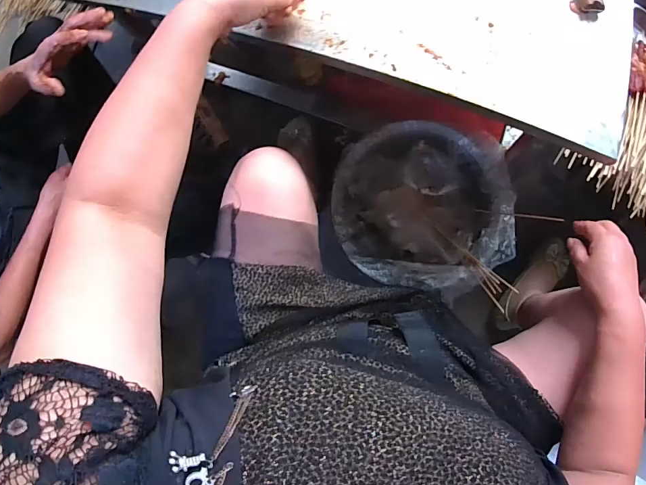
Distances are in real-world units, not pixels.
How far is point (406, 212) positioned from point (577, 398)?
17.05 inches

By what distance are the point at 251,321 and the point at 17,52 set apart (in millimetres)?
618

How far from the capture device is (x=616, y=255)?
377 mm

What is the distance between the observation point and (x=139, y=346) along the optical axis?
0.236 m

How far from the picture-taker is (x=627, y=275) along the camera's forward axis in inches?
14.37

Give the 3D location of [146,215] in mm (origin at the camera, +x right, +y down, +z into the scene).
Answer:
(-136, -16, 301)

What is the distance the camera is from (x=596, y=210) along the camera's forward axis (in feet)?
2.746

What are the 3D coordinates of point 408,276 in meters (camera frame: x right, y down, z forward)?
(0.129, 0.053, 0.628)

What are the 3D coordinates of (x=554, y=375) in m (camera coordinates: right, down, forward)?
(0.268, 0.171, 0.423)

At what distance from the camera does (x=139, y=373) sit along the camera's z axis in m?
0.217

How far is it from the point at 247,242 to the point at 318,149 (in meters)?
0.503

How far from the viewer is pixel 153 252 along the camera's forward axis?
0.306 meters

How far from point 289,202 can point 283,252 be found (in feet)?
0.193

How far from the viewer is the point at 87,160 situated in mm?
272

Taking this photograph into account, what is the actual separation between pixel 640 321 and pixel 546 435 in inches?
6.84

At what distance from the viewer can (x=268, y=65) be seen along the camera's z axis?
0.983m

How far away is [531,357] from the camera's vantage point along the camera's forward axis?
1.495 ft
